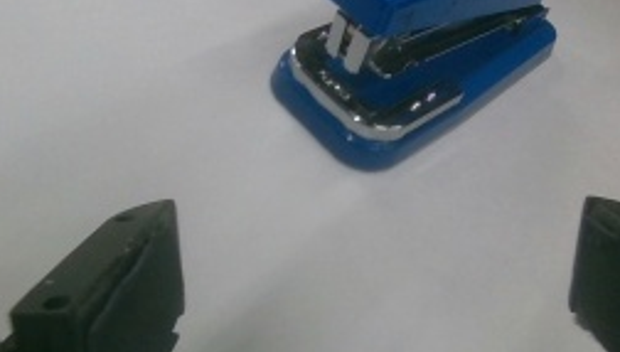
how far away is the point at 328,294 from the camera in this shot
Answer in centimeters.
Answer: 15.2
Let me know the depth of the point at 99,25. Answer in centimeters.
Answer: 20.0
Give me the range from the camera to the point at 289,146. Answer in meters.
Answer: 0.183
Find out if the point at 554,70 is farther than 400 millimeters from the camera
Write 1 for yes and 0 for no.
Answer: 0
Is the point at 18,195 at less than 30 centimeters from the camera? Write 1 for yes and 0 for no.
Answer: 1
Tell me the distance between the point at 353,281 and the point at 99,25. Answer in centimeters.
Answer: 13.2
